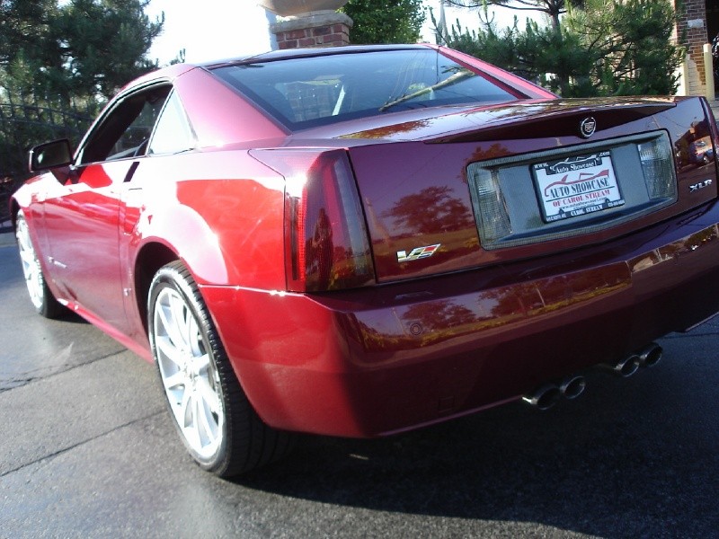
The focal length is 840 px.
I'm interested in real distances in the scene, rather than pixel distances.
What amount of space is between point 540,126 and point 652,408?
4.33 ft

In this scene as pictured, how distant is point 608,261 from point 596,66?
26.9 ft

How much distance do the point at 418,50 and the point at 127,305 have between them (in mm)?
1744

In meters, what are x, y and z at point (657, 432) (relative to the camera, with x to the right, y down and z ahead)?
(1.06, 0.58, 2.97)

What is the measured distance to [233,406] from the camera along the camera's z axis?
2.63 metres

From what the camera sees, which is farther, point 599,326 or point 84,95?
point 84,95

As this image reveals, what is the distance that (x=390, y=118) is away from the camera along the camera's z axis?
2852 mm

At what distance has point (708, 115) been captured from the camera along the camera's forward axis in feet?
9.97

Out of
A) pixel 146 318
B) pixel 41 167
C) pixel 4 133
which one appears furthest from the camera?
pixel 4 133

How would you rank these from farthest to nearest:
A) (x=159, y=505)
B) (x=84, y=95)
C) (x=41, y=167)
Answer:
(x=84, y=95) → (x=41, y=167) → (x=159, y=505)

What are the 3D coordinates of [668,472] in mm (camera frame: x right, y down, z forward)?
(984, 649, 2670)

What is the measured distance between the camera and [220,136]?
2965 millimetres

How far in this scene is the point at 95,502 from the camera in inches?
113

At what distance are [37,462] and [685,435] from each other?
2.43 m

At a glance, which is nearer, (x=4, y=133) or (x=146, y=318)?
(x=146, y=318)

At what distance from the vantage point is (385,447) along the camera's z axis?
121 inches

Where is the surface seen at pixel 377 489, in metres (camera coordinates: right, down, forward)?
(0.06, 0.73, 2.77)

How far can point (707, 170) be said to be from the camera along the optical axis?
2.97 metres

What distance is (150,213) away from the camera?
3070mm

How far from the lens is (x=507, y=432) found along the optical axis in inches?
122

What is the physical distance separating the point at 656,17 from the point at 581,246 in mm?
8982

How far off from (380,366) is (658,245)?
1.02 m

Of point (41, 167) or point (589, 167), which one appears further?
point (41, 167)
